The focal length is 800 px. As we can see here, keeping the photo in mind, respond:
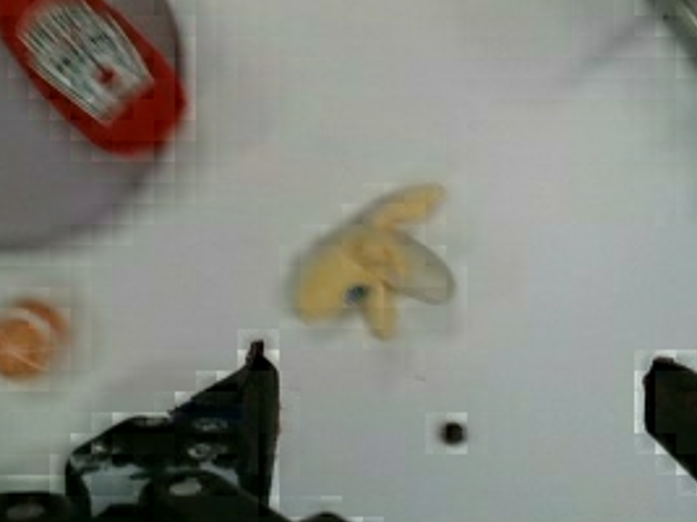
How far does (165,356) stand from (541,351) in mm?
259

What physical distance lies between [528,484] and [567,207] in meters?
0.190

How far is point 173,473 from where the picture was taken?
4.15 inches

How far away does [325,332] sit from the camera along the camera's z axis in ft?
1.822

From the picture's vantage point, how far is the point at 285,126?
556 millimetres

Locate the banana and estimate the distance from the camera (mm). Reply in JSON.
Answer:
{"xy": [371, 275], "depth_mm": 554}

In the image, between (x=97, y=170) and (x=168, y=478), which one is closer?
(x=168, y=478)

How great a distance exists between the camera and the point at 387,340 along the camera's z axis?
1.817ft

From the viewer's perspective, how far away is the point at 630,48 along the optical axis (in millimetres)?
563

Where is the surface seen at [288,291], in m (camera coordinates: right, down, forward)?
(-0.042, 0.021, 0.555)

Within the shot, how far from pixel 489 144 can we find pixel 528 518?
254 mm

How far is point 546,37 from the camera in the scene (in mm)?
561

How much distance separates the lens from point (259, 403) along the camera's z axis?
136 millimetres

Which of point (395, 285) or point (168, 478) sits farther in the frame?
point (395, 285)

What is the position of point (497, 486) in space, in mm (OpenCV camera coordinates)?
(100, 152, 555)

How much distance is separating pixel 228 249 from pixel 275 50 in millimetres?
144

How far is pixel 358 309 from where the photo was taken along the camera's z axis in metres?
0.555
